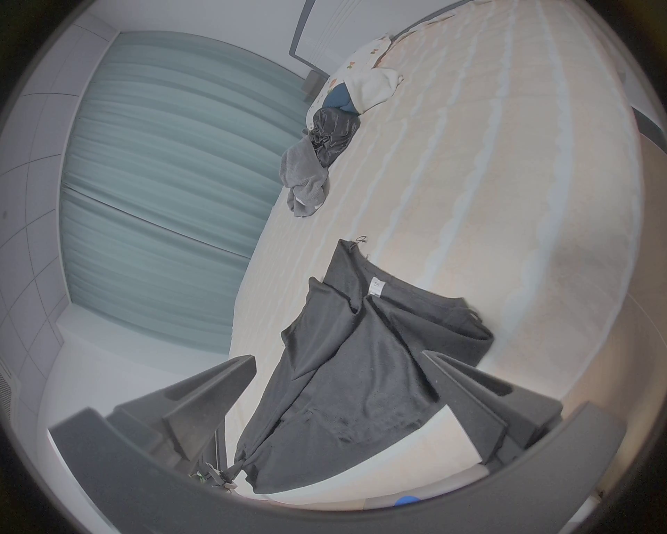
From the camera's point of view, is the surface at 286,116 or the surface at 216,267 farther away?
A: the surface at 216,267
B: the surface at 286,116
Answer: A
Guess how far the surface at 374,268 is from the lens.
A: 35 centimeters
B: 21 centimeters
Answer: B
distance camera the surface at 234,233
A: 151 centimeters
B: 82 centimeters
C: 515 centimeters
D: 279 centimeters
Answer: A
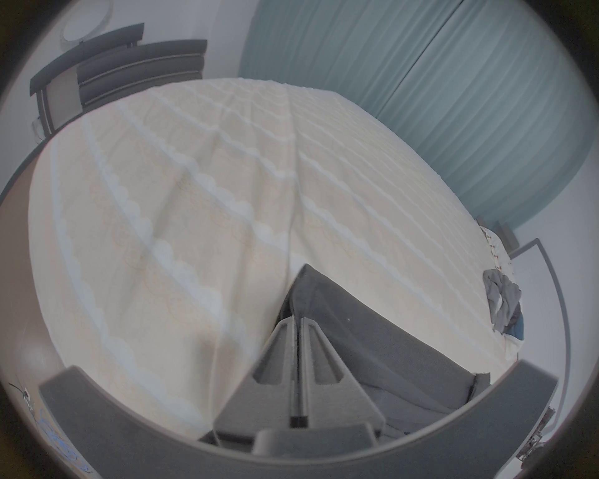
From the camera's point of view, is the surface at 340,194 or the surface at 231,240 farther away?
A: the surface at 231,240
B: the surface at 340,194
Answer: B
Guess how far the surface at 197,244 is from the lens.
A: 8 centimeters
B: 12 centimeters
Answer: B
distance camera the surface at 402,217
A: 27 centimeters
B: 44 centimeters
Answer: A
